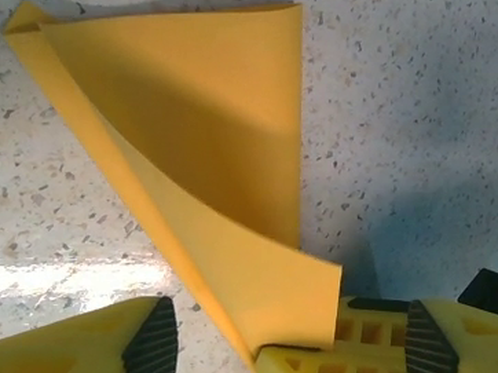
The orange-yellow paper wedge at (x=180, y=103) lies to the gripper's left.
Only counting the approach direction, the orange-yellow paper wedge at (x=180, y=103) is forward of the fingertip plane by 3.1 in.
